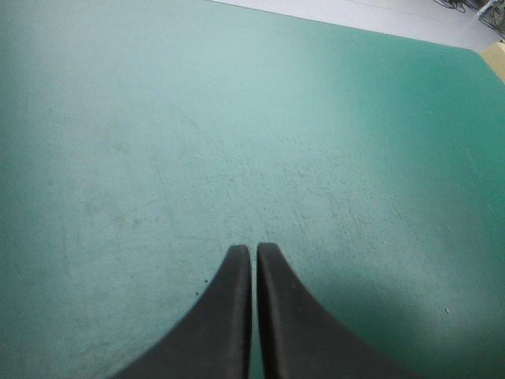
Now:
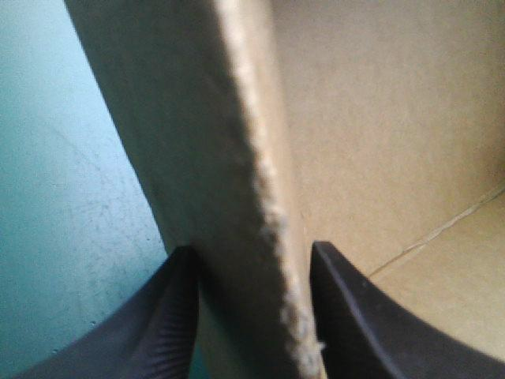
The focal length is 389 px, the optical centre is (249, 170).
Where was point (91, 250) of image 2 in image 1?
[237, 214]
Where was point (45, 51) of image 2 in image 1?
[189, 68]
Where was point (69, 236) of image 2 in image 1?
[220, 201]
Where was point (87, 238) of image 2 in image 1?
[233, 204]
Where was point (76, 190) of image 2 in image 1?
[220, 169]
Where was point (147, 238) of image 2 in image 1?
[277, 212]
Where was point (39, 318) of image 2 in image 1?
[206, 257]
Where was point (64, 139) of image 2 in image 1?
[208, 131]
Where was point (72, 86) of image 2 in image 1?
[209, 95]
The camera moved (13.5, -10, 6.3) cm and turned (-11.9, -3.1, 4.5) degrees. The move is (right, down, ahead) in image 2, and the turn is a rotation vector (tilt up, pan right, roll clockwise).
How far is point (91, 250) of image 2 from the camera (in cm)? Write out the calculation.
In image 1: (237, 214)
Lens distortion: small
Corrected for the turn = (237, 214) rotated by (11.9, 3.1, -4.5) degrees = (258, 133)
Disparity in x = 258 - 91 = 167 px
Pixels from centre = 258 - 249 = 9 px
Depth = (focal length * move right - pixels from centre * move ahead) / disparity = (389 * 13.5 - 9 * 6.3) / 167 = (5251.5 - 56.7) / 167 = 5194.8 / 167 = 31.1 cm
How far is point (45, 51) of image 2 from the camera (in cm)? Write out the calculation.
In image 1: (189, 68)
Lens distortion: small
Corrected for the turn = (189, 68) rotated by (11.9, 3.1, -4.5) degrees = (195, -19)
Disparity in x = 195 - 45 = 150 px
Pixels from centre = 195 - 249 = -54 px
Depth = (focal length * move right - pixels from centre * move ahead) / disparity = (389 * 13.5 - (-54) * 6.3) / 150 = (5251.5 - (-340.2)) / 150 = 5591.7 / 150 = 37.3 cm
